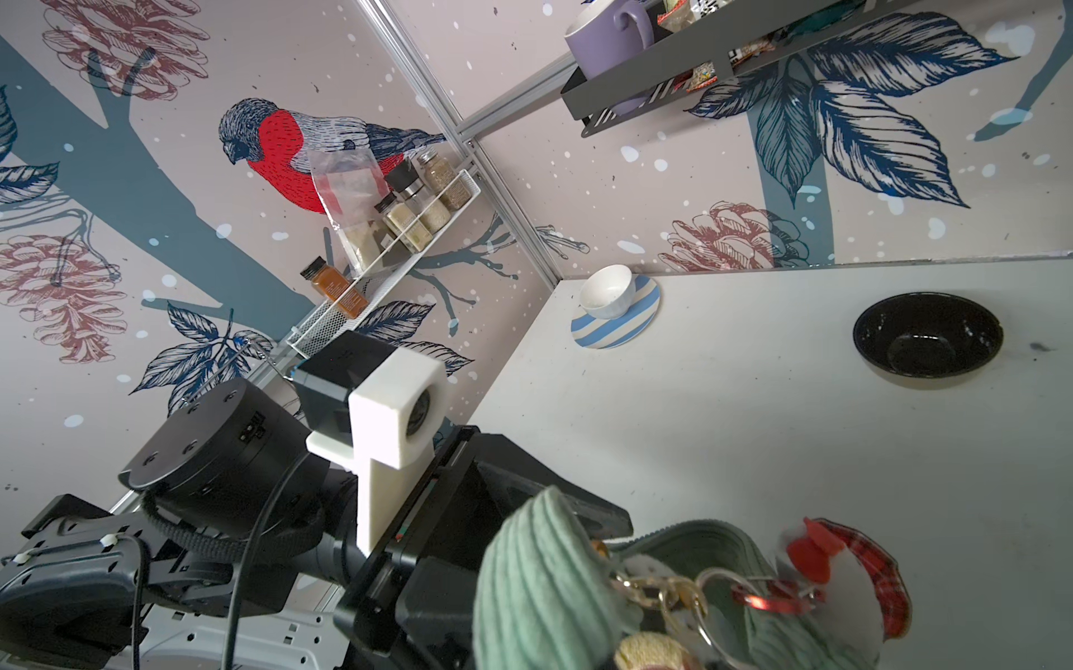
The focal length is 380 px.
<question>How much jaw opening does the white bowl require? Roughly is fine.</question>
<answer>12 centimetres.</answer>
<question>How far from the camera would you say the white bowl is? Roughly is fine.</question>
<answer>80 centimetres.</answer>
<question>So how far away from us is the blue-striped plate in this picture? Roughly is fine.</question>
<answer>78 centimetres.</answer>
